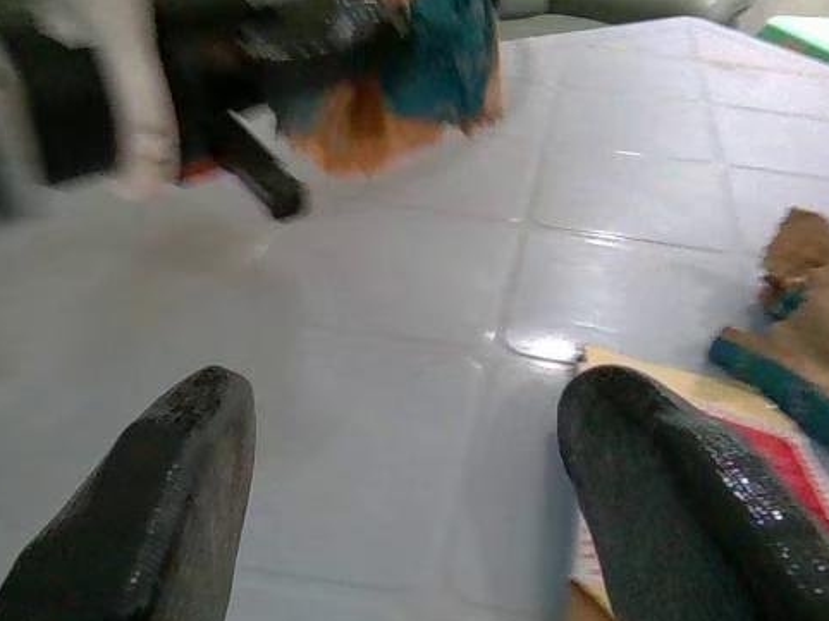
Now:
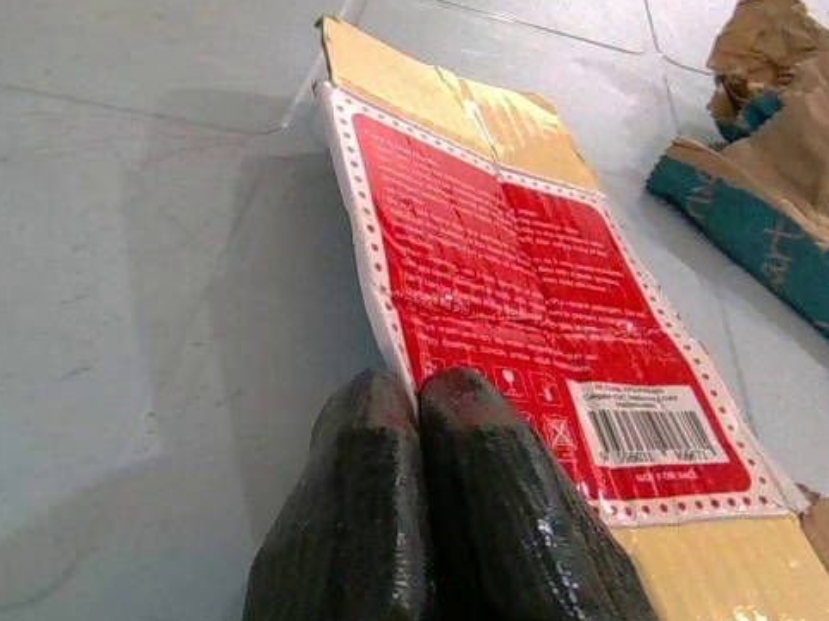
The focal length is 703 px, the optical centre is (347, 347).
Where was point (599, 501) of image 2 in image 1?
hidden
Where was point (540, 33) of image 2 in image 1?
[644, 245]
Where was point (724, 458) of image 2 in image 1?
hidden
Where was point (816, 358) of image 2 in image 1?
[828, 468]
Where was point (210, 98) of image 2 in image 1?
[438, 320]
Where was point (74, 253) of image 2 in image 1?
[385, 413]
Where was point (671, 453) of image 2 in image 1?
hidden
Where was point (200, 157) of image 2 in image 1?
[438, 356]
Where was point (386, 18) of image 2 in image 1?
[536, 250]
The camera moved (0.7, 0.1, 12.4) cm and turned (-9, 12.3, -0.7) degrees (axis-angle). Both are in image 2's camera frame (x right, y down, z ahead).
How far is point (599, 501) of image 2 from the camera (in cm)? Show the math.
Match in image 1: hidden, so can't triangulate
Estimated depth ~ 11.3 cm
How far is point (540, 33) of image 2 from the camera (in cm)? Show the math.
Match in image 1: (644, 245)
Lens distortion: small
Corrected for the turn = (644, 245) rotated by (9, -12.3, 0.7) degrees = (487, 142)
Shift in y = 142 - 33 = 109 px
Pixels from centre = 142 - 347 = -205 px
Depth = (focal length * move down - pixels from centre * move ahead) / shift = (703 * 0.1 - (-205) * 12.4) / 109 = (70.3 - (-2542)) / 109 = 2612.3 / 109 = 24.0 cm
